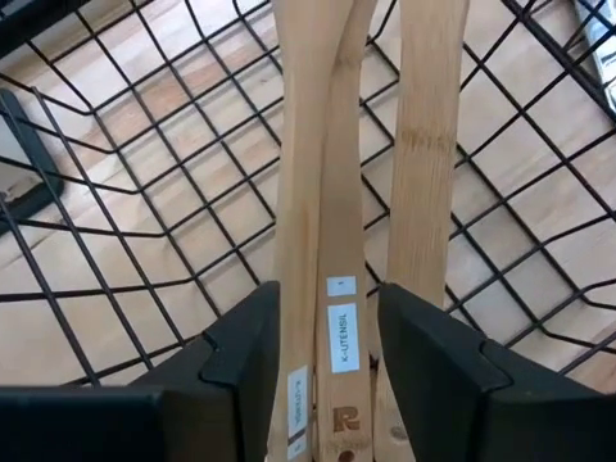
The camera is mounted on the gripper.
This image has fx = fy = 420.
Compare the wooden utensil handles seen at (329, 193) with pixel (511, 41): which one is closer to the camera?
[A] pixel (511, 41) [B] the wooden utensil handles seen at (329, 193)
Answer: [B] the wooden utensil handles seen at (329, 193)
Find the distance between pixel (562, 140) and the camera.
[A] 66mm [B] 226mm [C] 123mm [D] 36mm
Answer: [B] 226mm
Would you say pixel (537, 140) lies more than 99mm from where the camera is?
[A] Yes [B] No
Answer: [A] Yes
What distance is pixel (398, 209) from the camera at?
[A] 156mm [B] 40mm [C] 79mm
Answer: [A] 156mm
